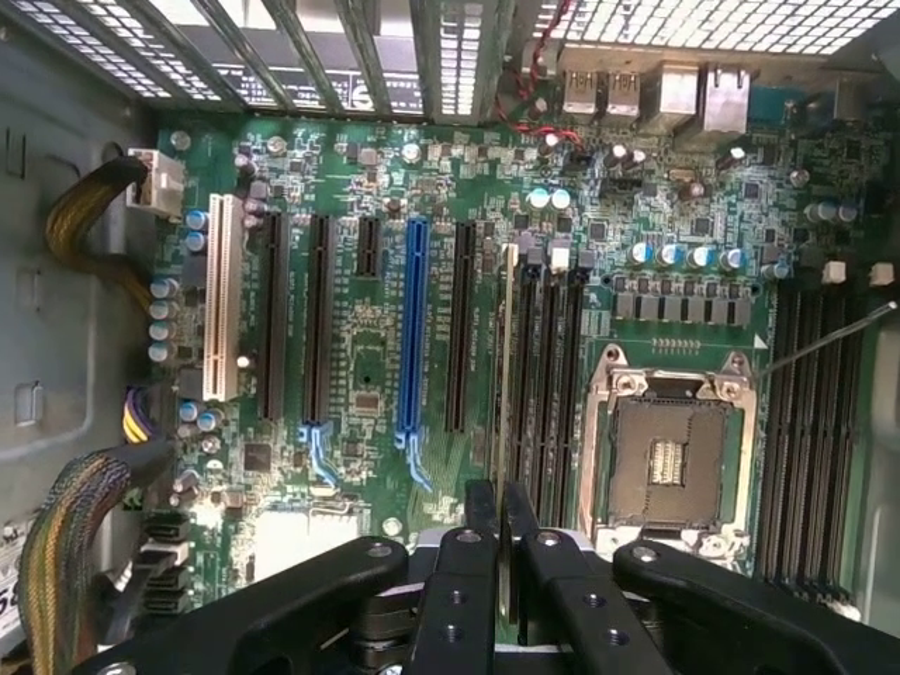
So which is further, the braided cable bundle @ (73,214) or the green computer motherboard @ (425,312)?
The green computer motherboard.
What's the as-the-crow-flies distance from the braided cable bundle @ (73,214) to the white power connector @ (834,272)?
278 mm.
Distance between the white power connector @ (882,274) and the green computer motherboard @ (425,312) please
189 mm.
